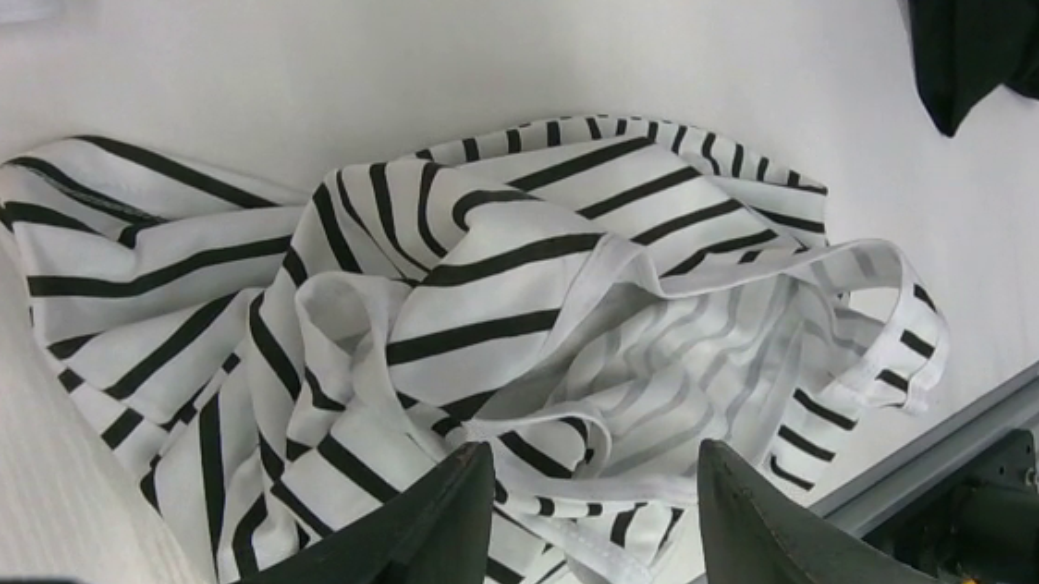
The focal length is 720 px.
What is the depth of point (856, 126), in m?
0.408
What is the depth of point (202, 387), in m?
0.214
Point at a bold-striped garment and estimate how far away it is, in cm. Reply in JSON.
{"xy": [588, 294], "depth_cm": 20.4}
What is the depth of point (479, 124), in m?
0.280
